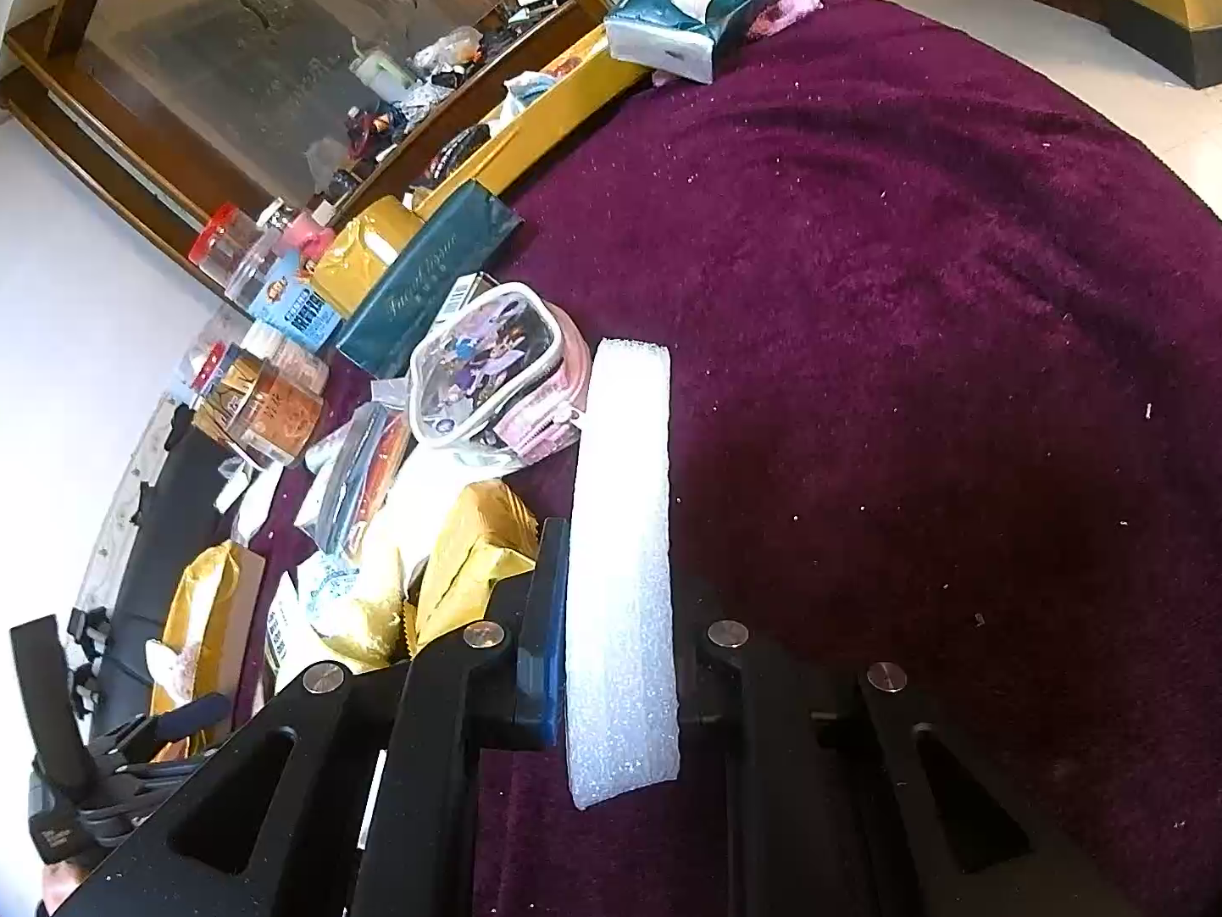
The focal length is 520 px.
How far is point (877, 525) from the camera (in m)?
0.11
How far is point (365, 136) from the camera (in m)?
1.08
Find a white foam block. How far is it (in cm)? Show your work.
Pixel: (617, 625)
Opposite edges: (568, 575), (669, 572)
Size in pixels = sqrt((669 - 568)^2 + (575 - 572)^2) = 101 px
Actual size ≈ 1.7 cm
Distance = focal length * actual size / size in pixels = 520 * 1.7 / 101 = 8.8 cm
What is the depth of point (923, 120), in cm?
15.5
